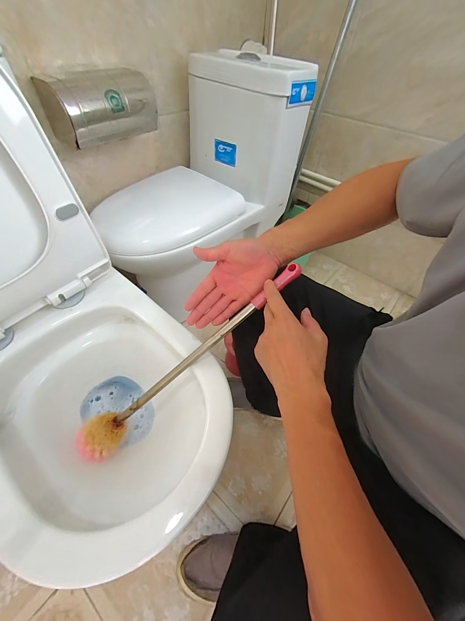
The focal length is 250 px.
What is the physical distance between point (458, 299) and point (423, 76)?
3.172ft

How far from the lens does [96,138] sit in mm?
597

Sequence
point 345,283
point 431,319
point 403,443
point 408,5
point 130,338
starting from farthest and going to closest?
point 345,283 > point 408,5 > point 130,338 > point 403,443 > point 431,319

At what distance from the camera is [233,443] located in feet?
2.348

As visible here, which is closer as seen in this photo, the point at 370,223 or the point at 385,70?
the point at 370,223

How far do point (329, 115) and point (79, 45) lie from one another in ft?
2.723

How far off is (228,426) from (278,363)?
15.1 centimetres

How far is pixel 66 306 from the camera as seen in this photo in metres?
0.496

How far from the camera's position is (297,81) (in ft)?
2.021

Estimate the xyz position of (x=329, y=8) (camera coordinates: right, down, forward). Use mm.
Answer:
(319, -999, 811)

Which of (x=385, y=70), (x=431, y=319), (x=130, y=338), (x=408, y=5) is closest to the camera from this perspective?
(x=431, y=319)

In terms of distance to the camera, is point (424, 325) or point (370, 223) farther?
point (370, 223)

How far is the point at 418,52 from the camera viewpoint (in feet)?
2.405

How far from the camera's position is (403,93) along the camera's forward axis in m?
0.807

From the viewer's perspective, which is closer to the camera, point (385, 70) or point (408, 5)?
point (408, 5)

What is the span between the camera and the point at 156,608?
20.06 inches

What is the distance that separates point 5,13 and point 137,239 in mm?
466

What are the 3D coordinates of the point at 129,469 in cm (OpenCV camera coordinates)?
(-19.1, 29.5, 45.5)

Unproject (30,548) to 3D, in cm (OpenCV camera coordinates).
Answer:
(-22.8, 26.8, 27.6)

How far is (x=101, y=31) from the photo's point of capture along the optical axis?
1.925ft

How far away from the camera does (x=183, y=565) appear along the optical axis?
52.1cm

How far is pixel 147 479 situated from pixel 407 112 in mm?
1277

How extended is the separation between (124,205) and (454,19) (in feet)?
3.399
